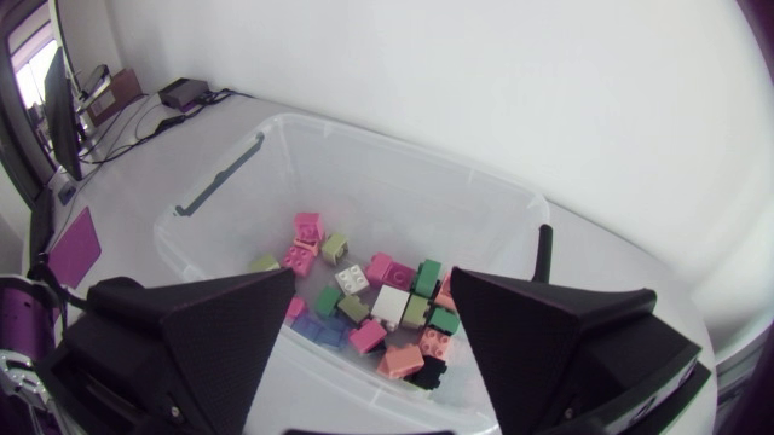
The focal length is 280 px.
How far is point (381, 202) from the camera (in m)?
0.281
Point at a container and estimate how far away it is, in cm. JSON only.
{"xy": [362, 137], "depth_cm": 24.7}
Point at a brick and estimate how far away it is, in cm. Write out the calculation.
Position in the image: (376, 307)
Edge pixels: (374, 300), (403, 310)
Apparent size = sqrt((403 - 374)^2 + (310 - 300)^2) = 31 px
Actual size ≈ 3.3 cm
Distance from the camera = focal length * actual size / apparent size = 280 * 3.3 / 31 = 29.8 cm
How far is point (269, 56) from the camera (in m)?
0.559
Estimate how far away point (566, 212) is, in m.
0.411
